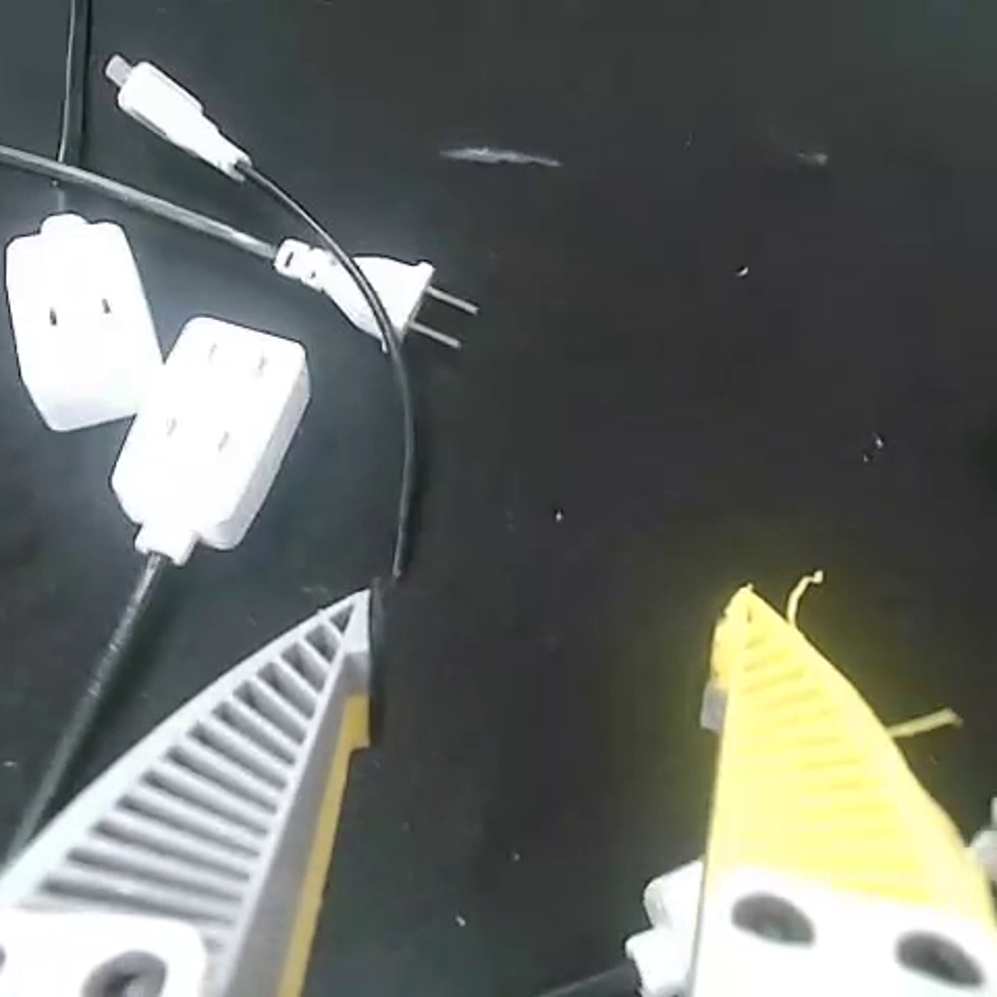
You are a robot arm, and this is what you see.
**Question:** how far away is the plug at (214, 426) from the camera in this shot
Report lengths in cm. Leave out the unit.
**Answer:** 20.6

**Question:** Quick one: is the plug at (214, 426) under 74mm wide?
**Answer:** Yes

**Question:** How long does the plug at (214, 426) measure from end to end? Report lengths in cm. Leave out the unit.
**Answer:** 5.5

